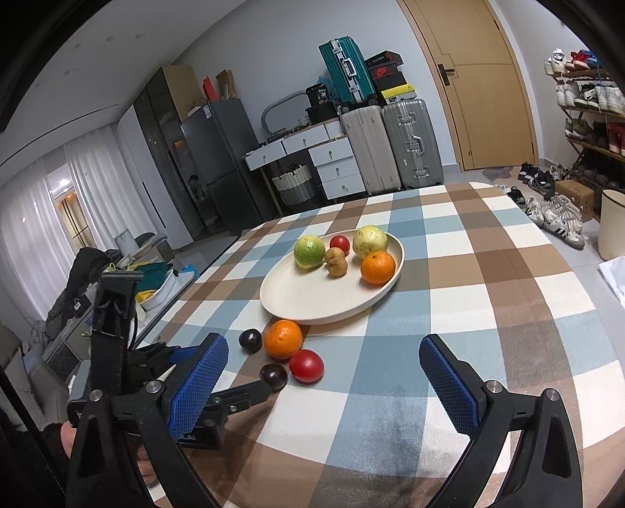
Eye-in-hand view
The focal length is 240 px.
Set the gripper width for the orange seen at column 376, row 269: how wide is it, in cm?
4.0 centimeters
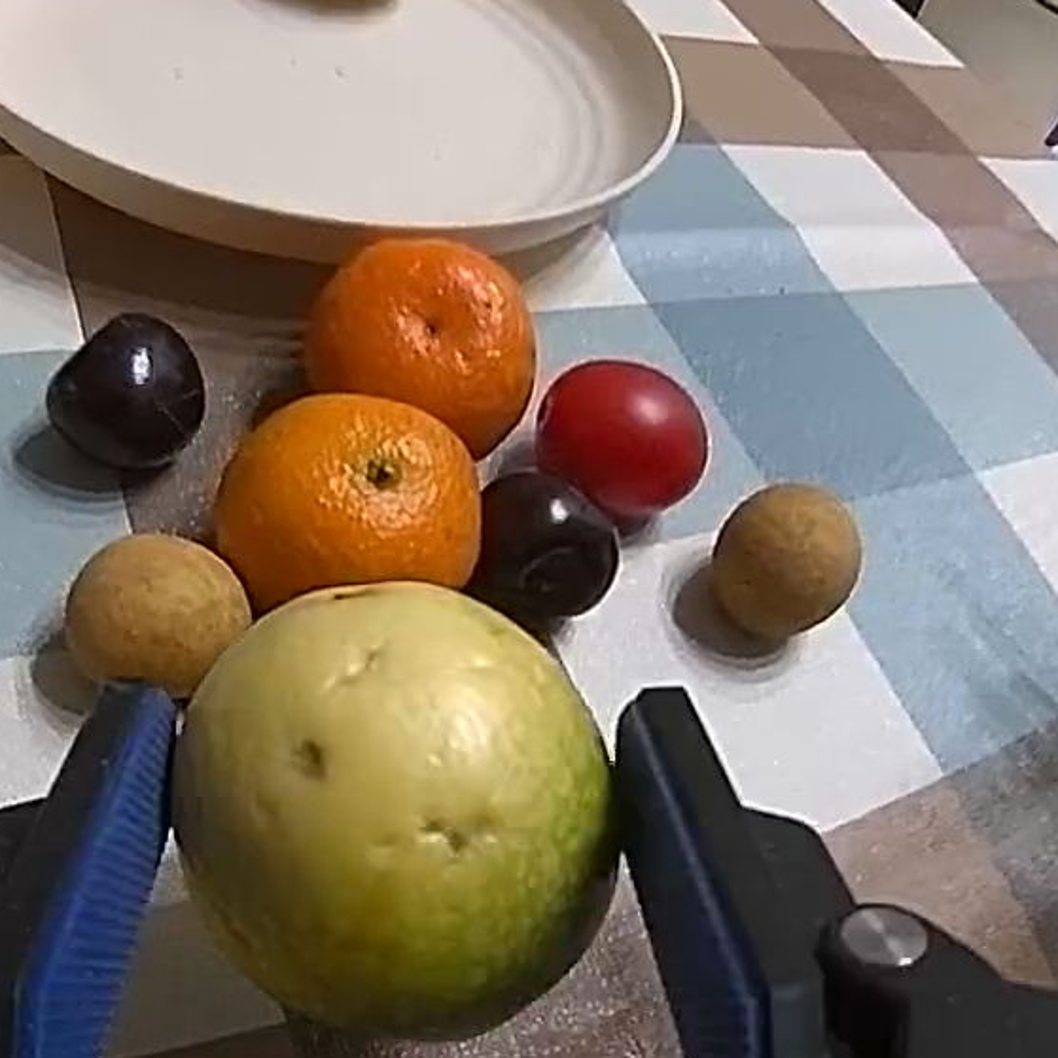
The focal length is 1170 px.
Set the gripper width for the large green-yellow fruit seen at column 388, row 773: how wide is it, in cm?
4.3 centimeters
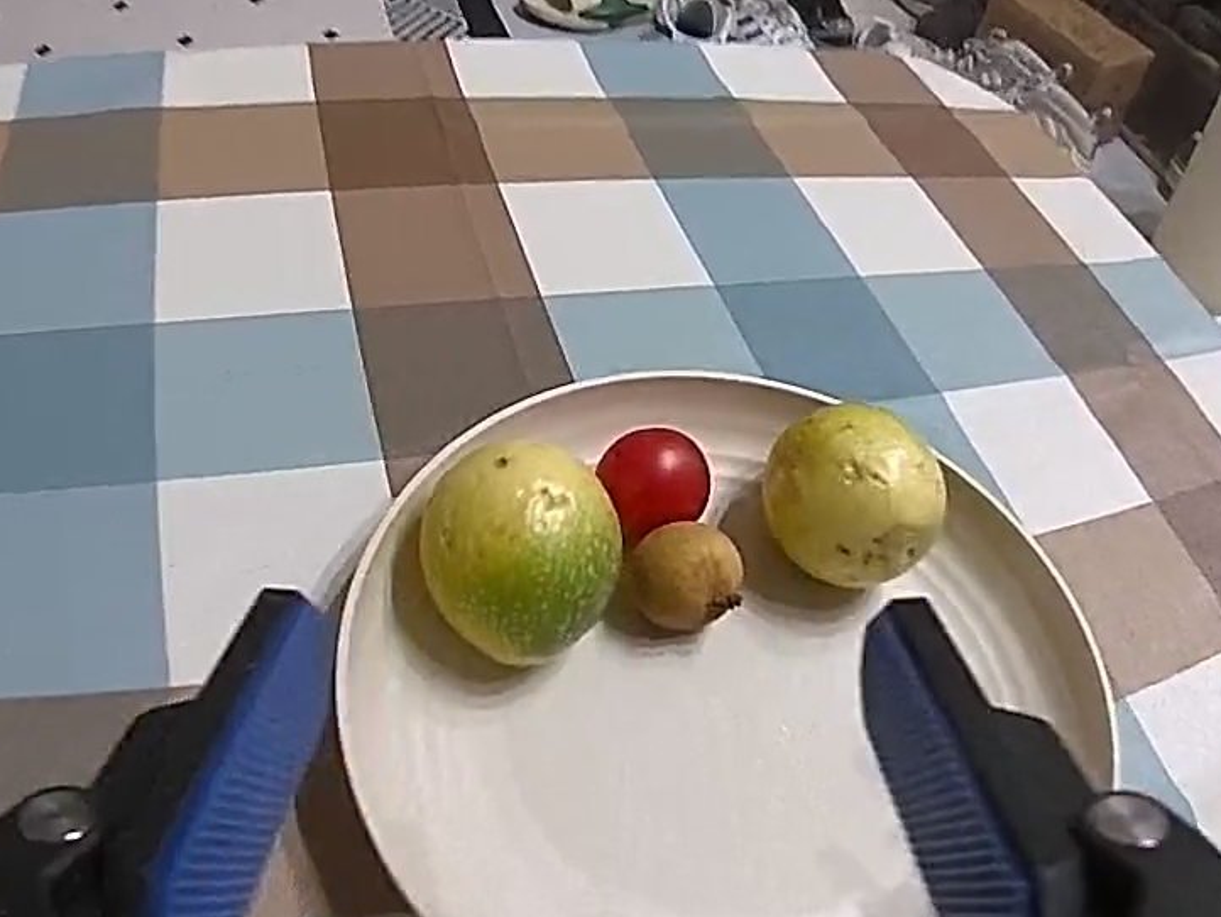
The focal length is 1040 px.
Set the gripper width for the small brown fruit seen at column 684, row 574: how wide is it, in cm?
2.9 centimeters
